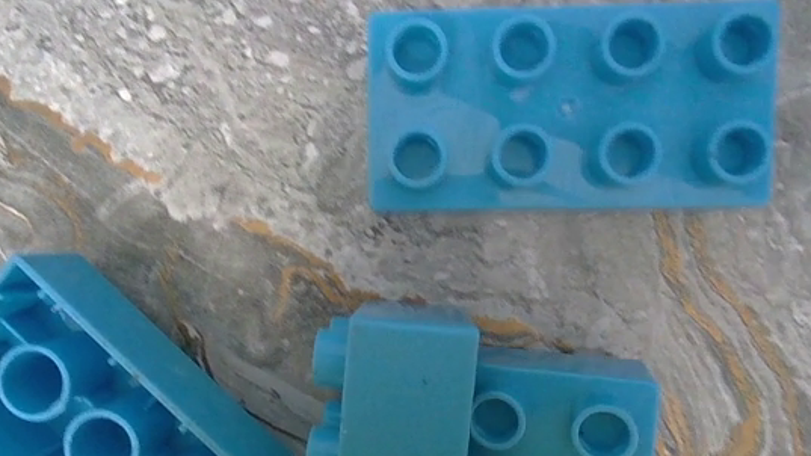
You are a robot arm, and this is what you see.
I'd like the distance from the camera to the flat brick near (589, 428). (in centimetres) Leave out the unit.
9.6
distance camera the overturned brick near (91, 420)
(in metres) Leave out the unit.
0.100
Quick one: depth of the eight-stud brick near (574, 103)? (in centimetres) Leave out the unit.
9.2
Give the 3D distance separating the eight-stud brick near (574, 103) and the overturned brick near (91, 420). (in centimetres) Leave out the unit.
9.5
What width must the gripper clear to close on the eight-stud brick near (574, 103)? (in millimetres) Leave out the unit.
31
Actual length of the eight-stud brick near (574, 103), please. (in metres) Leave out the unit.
0.063
